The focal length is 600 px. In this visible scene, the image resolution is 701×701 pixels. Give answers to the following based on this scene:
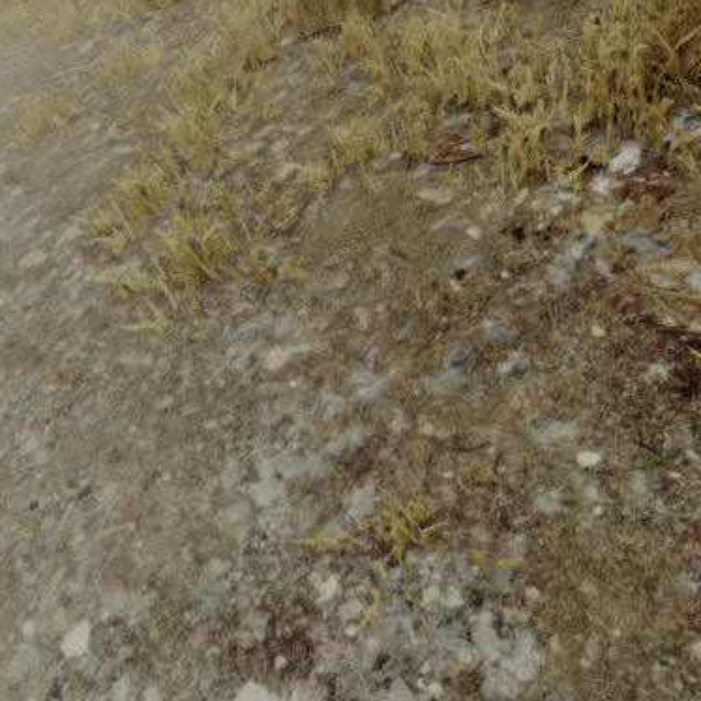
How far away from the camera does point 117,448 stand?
1.65 m

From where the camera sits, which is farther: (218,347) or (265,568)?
(218,347)

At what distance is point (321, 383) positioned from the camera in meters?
1.52

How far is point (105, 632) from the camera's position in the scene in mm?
1273

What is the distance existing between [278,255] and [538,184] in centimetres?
82

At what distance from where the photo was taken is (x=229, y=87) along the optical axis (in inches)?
119

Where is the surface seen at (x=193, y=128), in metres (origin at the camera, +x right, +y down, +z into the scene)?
(-0.64, -0.90, 2.59)

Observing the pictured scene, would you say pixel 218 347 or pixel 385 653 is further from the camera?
pixel 218 347

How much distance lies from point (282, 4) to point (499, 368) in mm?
2721

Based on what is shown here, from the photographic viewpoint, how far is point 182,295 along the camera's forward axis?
2.02 meters

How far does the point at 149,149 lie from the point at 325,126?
1.06m

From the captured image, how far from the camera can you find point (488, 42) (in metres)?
2.18

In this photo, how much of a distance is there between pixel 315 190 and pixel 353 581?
1.35 metres

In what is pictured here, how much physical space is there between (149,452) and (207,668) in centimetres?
63

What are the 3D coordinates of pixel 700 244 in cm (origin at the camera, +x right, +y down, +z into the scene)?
(80, -24, 137)

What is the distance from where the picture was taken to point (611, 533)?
1023 mm

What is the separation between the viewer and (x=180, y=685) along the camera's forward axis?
1131 millimetres

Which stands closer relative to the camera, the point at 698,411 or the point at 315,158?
the point at 698,411

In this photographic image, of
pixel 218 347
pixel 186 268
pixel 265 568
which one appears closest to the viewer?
pixel 265 568

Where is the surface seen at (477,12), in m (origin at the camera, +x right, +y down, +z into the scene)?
(0.52, -1.37, 2.57)

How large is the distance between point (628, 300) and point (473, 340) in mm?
355

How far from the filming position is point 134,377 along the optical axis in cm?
182

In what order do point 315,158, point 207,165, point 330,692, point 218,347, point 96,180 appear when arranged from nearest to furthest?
point 330,692
point 218,347
point 315,158
point 207,165
point 96,180
